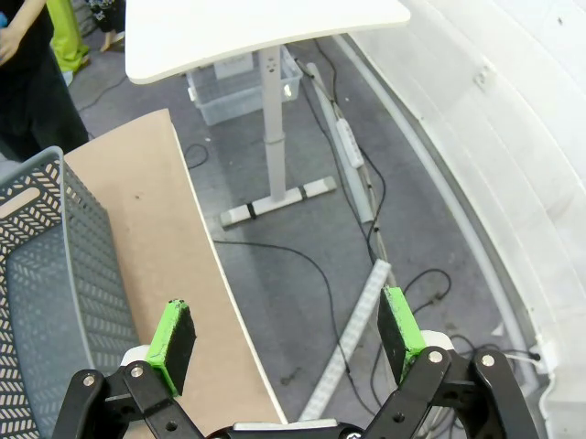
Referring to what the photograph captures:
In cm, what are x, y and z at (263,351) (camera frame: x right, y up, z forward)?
(-10.7, -45.2, 117.4)

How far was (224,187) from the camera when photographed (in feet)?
4.669

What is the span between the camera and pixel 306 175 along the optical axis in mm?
1443

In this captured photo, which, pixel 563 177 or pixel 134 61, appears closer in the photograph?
pixel 134 61

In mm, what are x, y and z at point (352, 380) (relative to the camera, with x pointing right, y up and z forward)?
(220, -548, 1118)

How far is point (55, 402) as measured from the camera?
0.297m

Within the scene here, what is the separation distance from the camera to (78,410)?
2.75 inches

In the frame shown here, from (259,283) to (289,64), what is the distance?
3.523 feet

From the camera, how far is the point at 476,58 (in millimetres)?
940

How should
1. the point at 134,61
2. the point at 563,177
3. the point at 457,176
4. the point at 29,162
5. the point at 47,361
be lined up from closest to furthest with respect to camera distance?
the point at 29,162, the point at 47,361, the point at 134,61, the point at 563,177, the point at 457,176

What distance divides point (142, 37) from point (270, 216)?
0.914 m

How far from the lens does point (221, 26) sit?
1.799ft

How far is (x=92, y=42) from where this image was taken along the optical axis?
6.232ft

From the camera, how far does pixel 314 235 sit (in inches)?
52.67

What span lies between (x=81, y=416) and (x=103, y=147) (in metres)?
0.464

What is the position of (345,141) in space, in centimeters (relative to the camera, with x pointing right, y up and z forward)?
(23.9, 39.5, 145.1)

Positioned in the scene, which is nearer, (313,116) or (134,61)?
(134,61)

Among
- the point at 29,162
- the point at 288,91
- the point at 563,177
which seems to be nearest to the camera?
the point at 29,162

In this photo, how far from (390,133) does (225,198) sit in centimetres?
83.7

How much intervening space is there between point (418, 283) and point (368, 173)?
526 millimetres

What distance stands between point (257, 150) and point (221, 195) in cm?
27.4

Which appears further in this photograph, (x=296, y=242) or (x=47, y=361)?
(x=296, y=242)

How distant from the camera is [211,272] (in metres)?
0.366
